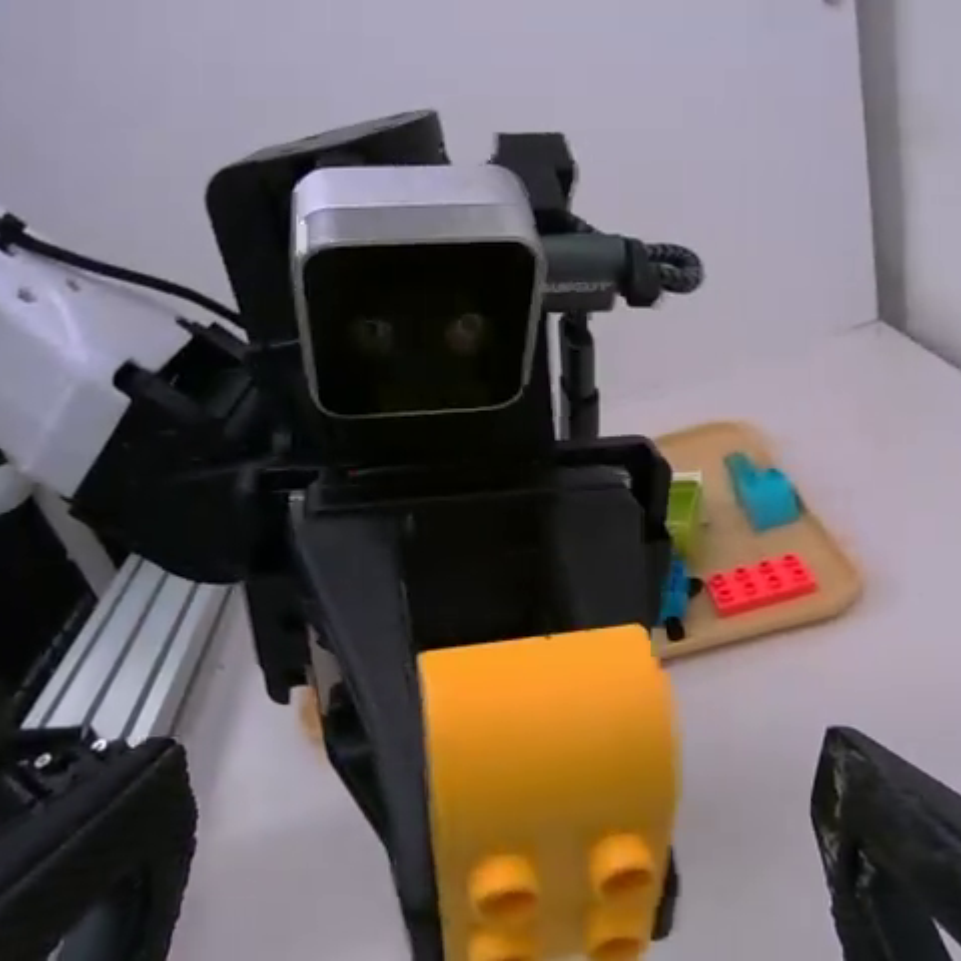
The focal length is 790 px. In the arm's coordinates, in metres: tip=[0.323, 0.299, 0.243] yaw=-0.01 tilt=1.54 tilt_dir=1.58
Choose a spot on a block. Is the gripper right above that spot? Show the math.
Block: pixel (553, 771)
Spot straight below the gripper: (498, 777)
Gap right in the picture ≈ 0.006 m
Gap up in the picture ≈ 0.001 m
Picture right, in the arm's axes = (cos(yaw), sin(yaw)) = (cos(-0.01), sin(-0.01)) = (1.000, -0.010)
Picture up, in the arm's axes = (-sin(yaw), cos(yaw)) = (0.010, 1.000)
Move = gap right * picture right + gap up * picture up = 0.006 * (1.000, -0.010) + 0.001 * (0.010, 1.000) = (0.006, 0.001) m
New position = tip + move = (0.323, 0.299) + (0.006, 0.001) = (0.329, 0.300) m
Length of the move = sqrt(0.006^2 + 0.001^2) = 0.006 m
Lined up (within 0.02 m)? 0.006 < 0.02, so yes
